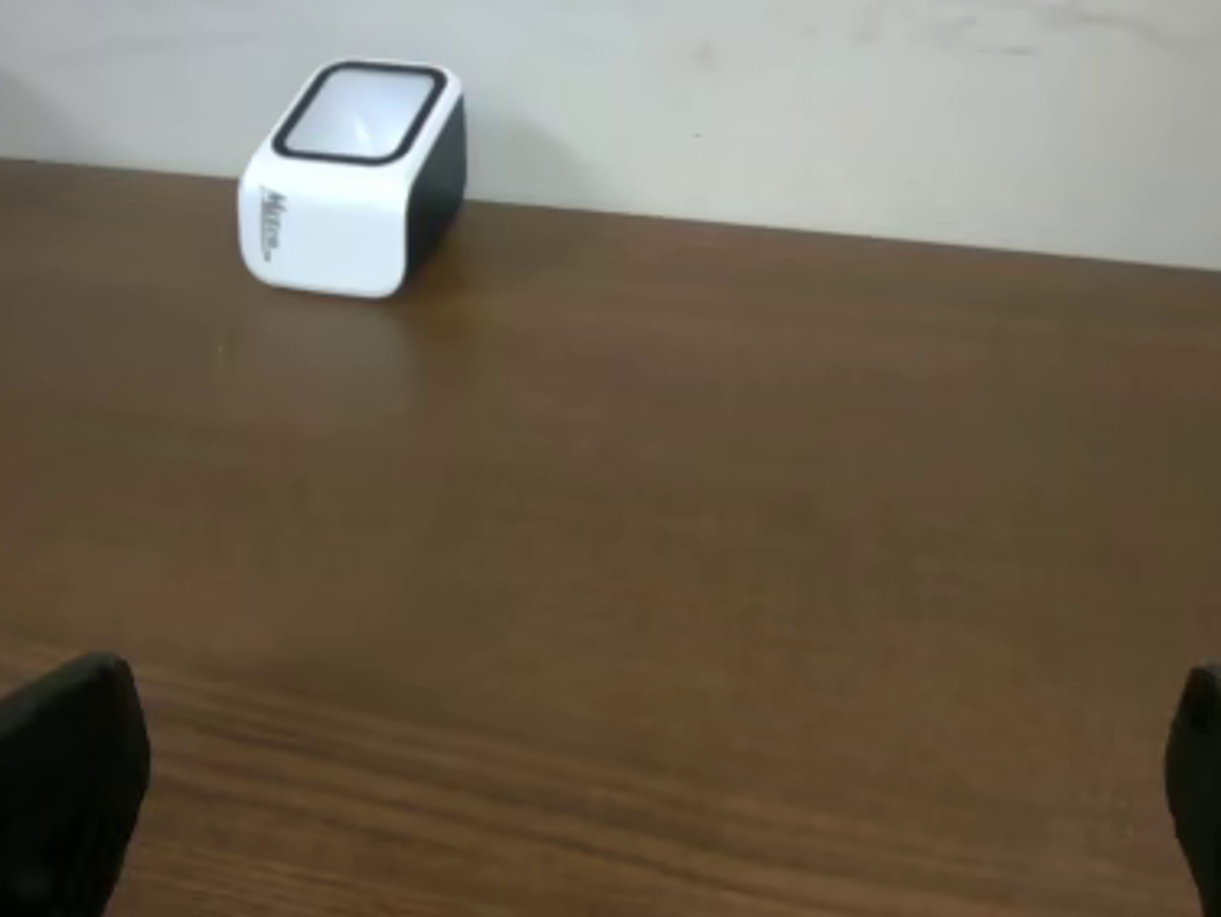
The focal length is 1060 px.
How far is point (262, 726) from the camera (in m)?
0.308
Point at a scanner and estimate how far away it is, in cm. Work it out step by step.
Location: (354, 177)
Endpoints: (246, 167), (464, 187)
Span in pixels = sqrt((464 - 246)^2 + (187 - 167)^2) = 219 px
Actual span: about 11.6 cm
Distance = focal length * actual span / span in pixels = 1060 * 11.6 / 219 = 56.1 cm
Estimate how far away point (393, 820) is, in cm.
28.2
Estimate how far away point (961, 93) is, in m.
0.584
